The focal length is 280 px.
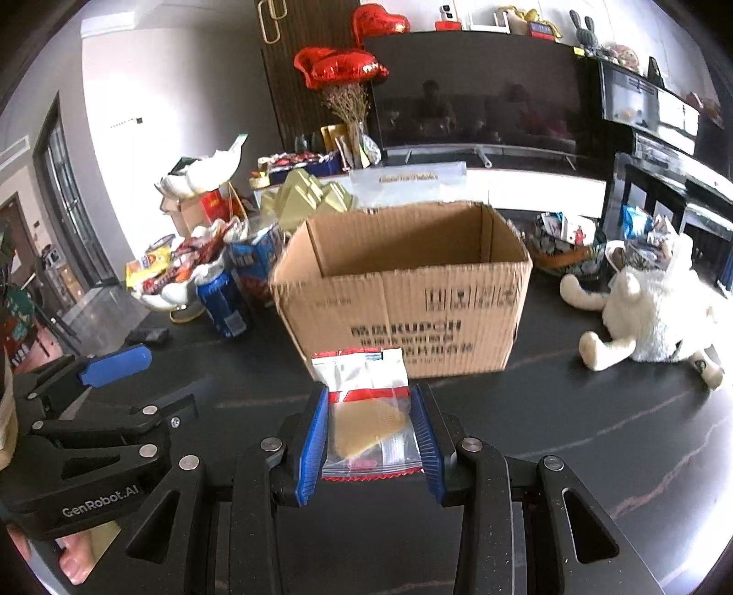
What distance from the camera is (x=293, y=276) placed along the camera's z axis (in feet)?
0.977

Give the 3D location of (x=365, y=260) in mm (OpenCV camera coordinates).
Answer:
(-8, -75, 379)

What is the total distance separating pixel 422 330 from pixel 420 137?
1.485 meters

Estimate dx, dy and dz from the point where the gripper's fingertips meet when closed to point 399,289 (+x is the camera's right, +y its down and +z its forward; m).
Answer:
(0.022, -0.057, 0.100)

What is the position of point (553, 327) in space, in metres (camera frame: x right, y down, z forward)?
(0.256, 0.017, 0.339)

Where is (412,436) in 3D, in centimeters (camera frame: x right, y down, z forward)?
(1.7, 5.1, 11.1)

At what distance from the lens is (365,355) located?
0.137m

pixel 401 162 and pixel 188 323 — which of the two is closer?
pixel 188 323

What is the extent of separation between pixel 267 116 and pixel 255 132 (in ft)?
1.273

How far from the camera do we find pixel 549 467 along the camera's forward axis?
6.2cm

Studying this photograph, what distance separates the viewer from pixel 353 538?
194 millimetres

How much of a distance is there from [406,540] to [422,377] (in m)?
0.183

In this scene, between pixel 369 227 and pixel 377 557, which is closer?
pixel 377 557

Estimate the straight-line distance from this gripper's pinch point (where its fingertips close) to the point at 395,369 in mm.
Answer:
15

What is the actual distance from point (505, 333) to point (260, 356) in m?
0.324

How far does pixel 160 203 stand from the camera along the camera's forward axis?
170.9 cm

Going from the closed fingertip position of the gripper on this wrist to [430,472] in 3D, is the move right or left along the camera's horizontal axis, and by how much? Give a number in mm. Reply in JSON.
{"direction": "right", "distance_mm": 18}

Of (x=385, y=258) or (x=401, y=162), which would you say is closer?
(x=385, y=258)

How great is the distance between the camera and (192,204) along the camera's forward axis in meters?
1.852

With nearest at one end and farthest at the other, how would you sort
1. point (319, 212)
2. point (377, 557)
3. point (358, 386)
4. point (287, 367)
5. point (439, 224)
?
point (358, 386)
point (377, 557)
point (439, 224)
point (287, 367)
point (319, 212)

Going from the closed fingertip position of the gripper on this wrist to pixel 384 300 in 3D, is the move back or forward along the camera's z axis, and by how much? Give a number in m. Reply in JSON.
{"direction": "forward", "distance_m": 0.109}

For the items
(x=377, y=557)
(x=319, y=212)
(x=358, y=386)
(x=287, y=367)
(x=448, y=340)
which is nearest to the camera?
(x=358, y=386)

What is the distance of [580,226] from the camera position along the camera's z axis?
36.9 cm

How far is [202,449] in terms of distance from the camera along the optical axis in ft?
0.908

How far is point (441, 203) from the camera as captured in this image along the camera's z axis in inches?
12.58

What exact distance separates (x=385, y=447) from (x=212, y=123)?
3.186 m

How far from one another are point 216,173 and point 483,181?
3.801ft
